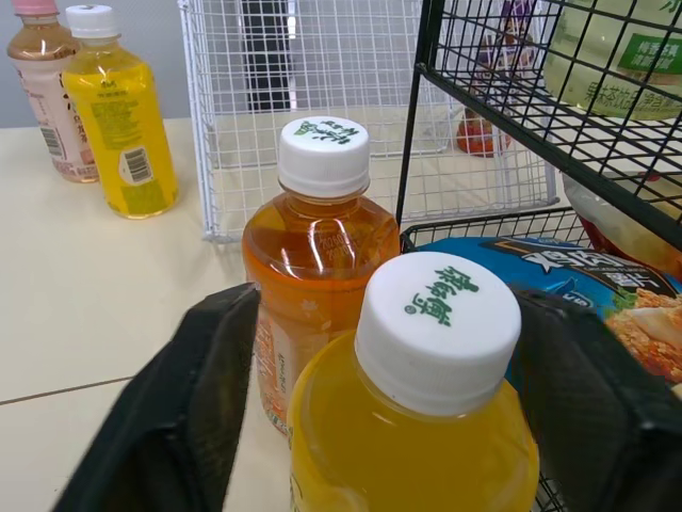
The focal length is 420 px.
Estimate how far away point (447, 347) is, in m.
0.066
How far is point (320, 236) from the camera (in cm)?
14.6
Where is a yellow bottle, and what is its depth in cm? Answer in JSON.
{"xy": [108, 82], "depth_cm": 29.8}
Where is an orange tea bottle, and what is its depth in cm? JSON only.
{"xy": [315, 242], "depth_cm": 14.6}
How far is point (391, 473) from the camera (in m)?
0.078
